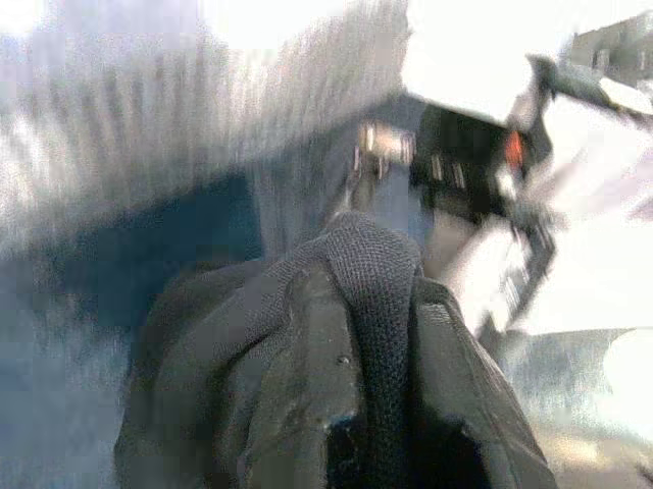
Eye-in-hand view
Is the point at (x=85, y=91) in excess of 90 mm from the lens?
yep
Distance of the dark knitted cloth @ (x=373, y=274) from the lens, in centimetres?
Roughly 7 cm from the viewpoint.
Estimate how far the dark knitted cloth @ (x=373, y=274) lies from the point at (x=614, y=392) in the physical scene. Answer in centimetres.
The distance is about 24 cm.
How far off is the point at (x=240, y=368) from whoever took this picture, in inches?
The depth is 4 in.
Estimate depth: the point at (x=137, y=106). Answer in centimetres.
The depth is 14 cm.
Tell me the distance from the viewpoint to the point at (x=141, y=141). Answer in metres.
0.15 m from the camera.
